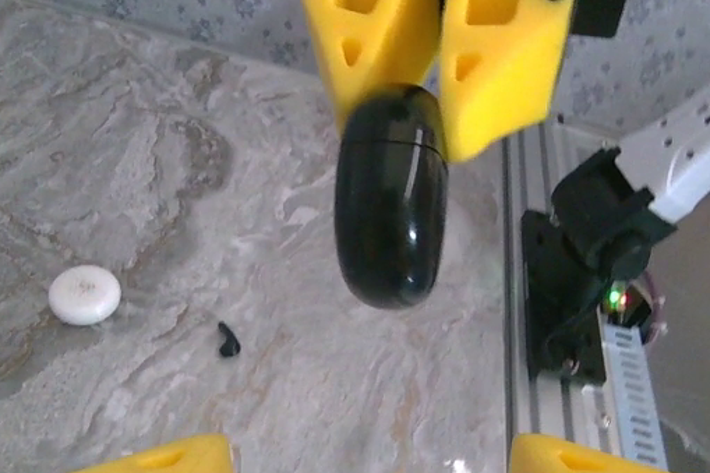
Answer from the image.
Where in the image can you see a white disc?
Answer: (85,293)
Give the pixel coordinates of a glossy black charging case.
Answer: (391,211)
